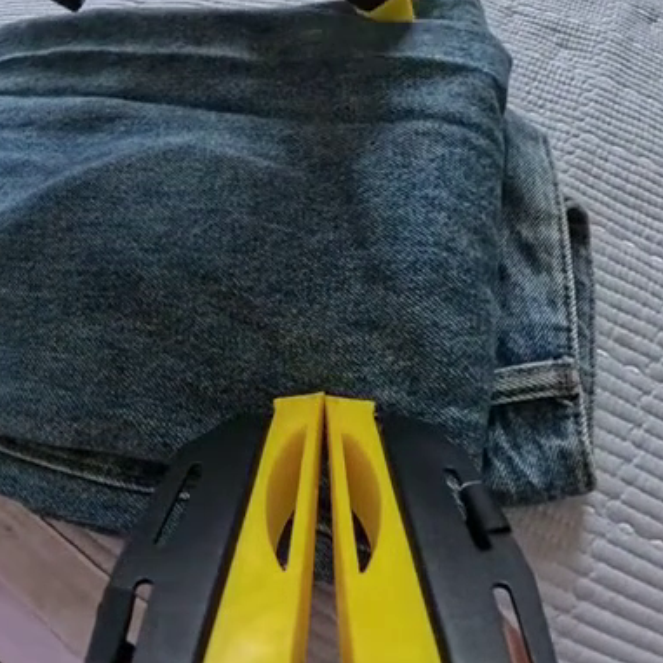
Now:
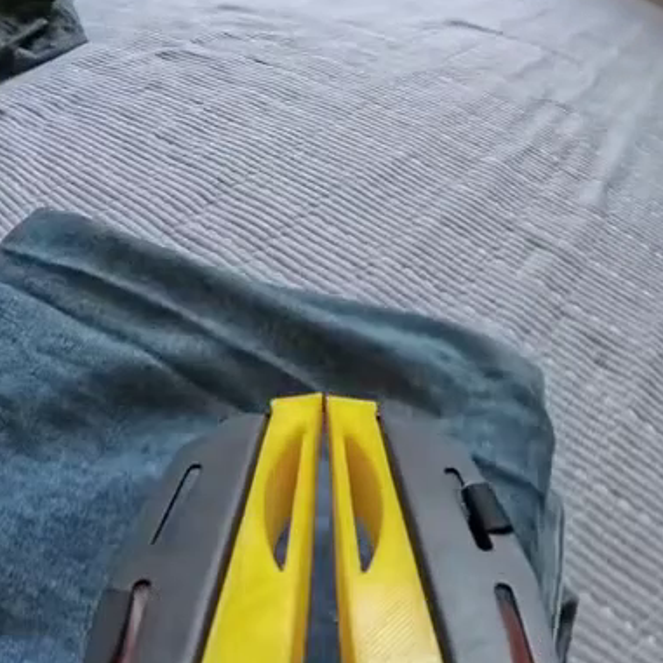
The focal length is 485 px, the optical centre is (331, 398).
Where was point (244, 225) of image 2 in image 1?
[176, 4]
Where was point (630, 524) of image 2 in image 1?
[631, 166]
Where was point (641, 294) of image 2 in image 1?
out of view
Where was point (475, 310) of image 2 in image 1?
hidden
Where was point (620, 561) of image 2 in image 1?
[629, 198]
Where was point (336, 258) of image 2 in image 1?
[270, 3]
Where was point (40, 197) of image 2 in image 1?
out of view
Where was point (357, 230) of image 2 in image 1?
out of view
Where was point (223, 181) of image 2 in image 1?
out of view
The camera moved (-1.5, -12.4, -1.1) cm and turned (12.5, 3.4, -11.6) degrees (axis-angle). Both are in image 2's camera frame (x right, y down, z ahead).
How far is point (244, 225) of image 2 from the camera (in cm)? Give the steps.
Same point in image 1: (176, 4)
Lens distortion: too large to triangulate
Depth by eye ≈ 37.1 cm
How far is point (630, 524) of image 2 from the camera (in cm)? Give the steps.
Same point in image 1: (631, 166)
Lens distortion: too large to triangulate
Depth by eye ≈ 27.2 cm
